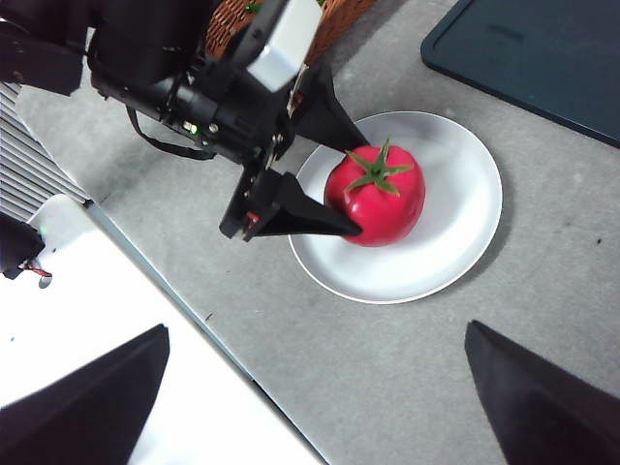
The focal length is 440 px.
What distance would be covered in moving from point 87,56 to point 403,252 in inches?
10.36

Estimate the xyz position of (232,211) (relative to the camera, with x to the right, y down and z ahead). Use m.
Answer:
(-0.056, -0.013, 0.290)

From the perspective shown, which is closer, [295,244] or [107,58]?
[107,58]

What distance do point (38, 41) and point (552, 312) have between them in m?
0.364

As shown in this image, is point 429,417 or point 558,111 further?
point 558,111

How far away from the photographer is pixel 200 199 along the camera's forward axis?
1.557 feet

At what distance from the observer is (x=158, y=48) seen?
237mm

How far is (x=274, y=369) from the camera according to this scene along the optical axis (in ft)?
1.206

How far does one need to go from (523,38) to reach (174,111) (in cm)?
33.8

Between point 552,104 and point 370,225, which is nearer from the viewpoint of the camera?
point 370,225

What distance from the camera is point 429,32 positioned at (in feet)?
1.511

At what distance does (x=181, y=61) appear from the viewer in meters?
0.248

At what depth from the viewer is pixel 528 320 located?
0.319 metres

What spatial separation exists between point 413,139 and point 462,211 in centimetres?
8.7

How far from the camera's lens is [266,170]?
11.13 inches

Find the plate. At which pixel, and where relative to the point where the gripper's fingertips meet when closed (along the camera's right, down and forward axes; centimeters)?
[455, 243], offset (11.2, -1.9, 23.4)

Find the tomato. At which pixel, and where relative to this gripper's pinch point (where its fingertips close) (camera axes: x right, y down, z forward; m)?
[378,199], offset (0.044, -0.053, 0.197)

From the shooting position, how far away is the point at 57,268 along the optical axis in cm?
50.0

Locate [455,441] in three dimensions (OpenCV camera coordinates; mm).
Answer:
(95, 145, 303)
